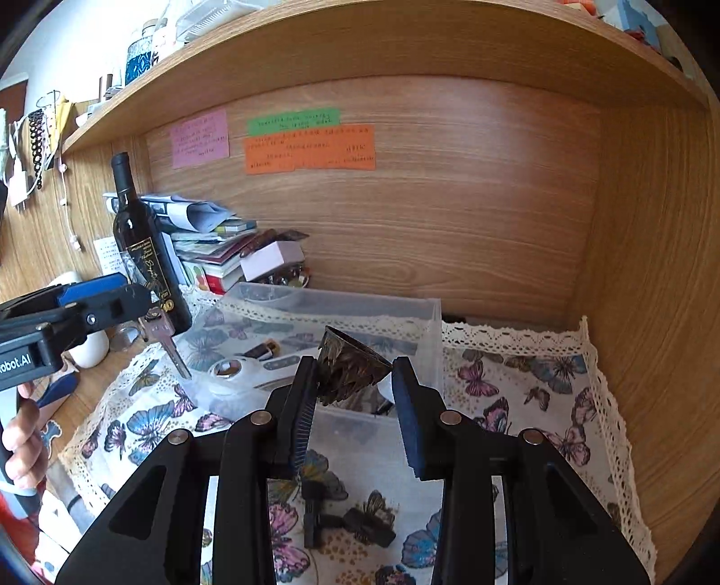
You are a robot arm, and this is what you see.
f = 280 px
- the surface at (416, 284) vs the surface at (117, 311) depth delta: 30.7 centimeters
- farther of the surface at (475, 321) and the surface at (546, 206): the surface at (475, 321)
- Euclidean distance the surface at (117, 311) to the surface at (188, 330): 28.6 centimeters
